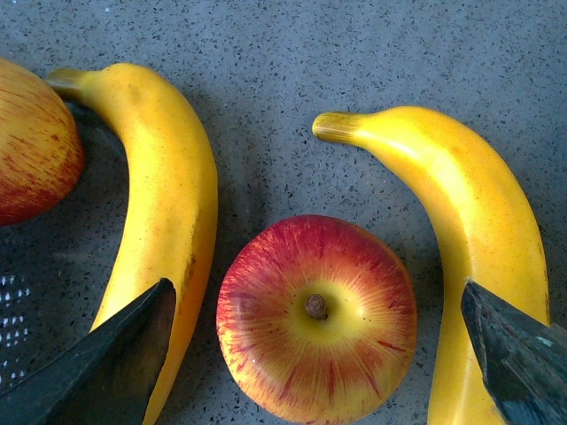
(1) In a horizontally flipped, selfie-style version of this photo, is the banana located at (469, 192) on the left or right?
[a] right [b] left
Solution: b
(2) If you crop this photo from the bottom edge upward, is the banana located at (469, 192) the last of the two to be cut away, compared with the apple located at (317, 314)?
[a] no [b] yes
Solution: b
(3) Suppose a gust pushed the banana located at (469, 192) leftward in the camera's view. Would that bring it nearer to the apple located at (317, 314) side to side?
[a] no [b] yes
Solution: b
